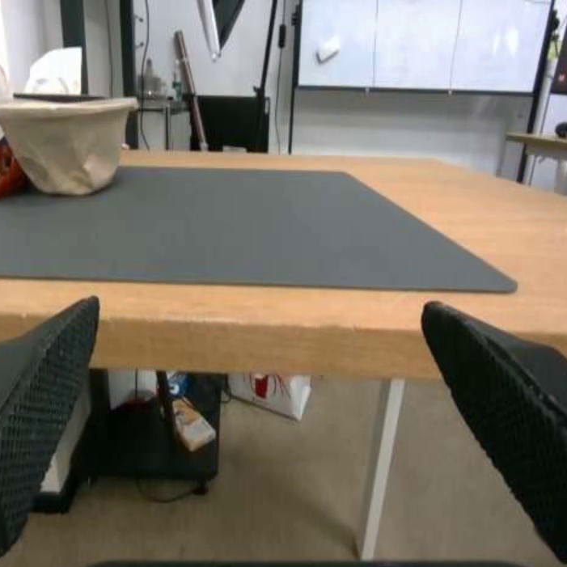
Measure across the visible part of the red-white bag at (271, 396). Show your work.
Physical span: about 28.6 cm
Opposite edges: (232, 394), (307, 398)
Apparent span = sqrt((307 - 232)^2 + (398 - 394)^2) = 75 px
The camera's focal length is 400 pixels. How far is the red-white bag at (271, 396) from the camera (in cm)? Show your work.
Depth = focal length * physical span / apparent span = 400 * 28.6 / 75 = 152.5 cm
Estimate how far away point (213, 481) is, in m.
1.203
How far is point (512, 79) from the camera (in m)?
2.401
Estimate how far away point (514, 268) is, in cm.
26.3
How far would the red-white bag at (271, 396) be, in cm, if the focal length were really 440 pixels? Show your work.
Depth = focal length * physical span / apparent span = 440 * 28.6 / 75 = 167.8 cm
